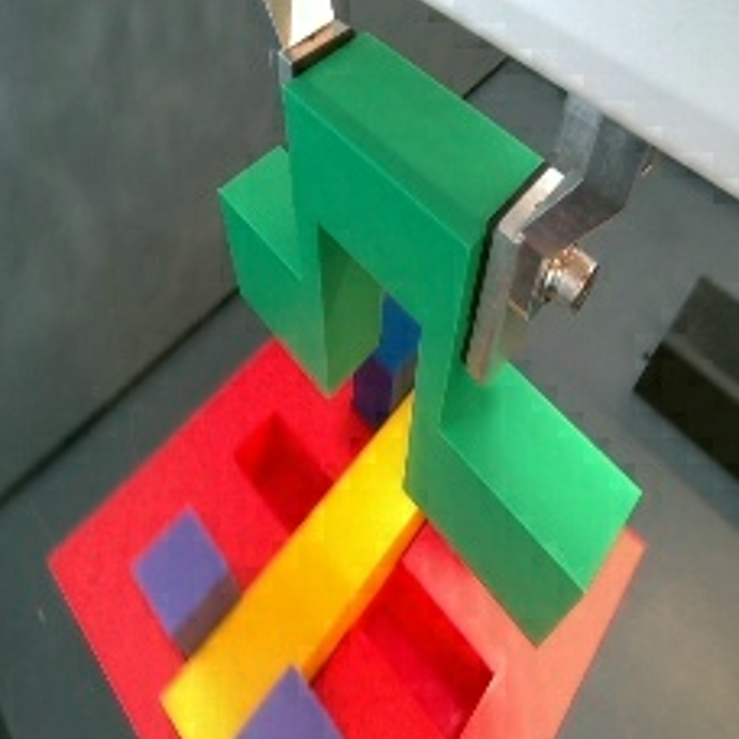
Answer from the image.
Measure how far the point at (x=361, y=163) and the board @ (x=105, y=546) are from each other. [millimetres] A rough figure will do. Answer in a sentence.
The real-world distance between the point at (x=361, y=163) and the board @ (x=105, y=546) is approximately 231 mm.
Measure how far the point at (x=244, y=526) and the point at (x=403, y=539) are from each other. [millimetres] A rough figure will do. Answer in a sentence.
The real-world distance between the point at (x=244, y=526) and the point at (x=403, y=539) is approximately 87 mm.
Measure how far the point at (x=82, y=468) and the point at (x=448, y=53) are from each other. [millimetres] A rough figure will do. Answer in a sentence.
The real-world distance between the point at (x=82, y=468) and the point at (x=448, y=53) is approximately 454 mm.
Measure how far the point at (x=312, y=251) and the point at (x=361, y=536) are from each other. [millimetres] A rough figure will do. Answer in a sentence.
The real-world distance between the point at (x=312, y=251) and the point at (x=361, y=536) is approximately 124 mm.
